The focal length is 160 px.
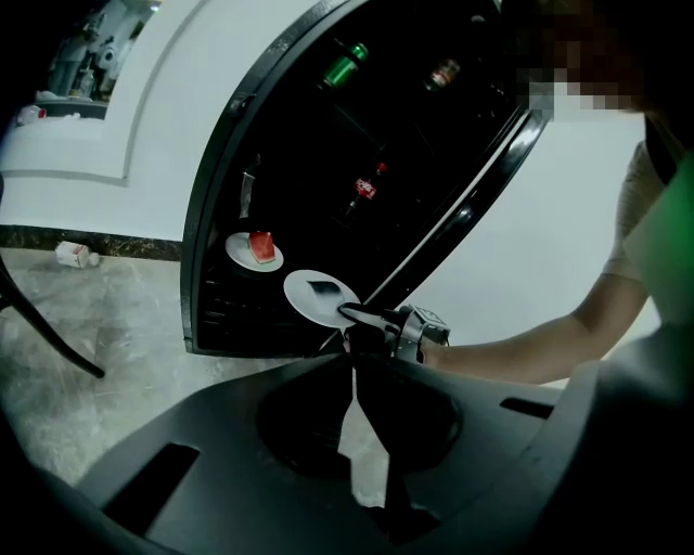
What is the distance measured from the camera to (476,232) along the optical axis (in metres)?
0.264

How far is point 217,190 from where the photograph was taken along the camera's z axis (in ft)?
0.450

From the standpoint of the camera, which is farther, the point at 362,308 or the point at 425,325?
the point at 362,308

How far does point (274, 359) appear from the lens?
1.494ft

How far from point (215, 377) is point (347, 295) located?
41.0 cm

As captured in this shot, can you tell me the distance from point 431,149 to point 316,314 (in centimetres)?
42.9

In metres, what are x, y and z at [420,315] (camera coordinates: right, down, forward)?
(0.110, 0.065, 0.248)

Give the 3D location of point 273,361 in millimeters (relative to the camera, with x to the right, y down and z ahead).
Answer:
(-244, 269, 450)

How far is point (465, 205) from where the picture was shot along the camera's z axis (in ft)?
0.867

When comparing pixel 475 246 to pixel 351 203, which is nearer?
pixel 475 246

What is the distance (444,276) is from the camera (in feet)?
1.008

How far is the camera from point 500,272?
253mm

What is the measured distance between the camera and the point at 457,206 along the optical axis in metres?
0.274

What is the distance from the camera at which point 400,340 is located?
0.214 m

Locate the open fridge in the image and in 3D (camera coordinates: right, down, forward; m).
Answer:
[304, 140], at (-0.111, -0.318, 0.308)

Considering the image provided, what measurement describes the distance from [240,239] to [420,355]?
45.6 centimetres

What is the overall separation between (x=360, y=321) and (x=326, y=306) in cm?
6.3

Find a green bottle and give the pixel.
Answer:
(344, 64)

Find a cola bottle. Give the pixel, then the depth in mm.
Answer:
[367, 192], 350 mm

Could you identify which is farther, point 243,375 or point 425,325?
point 243,375
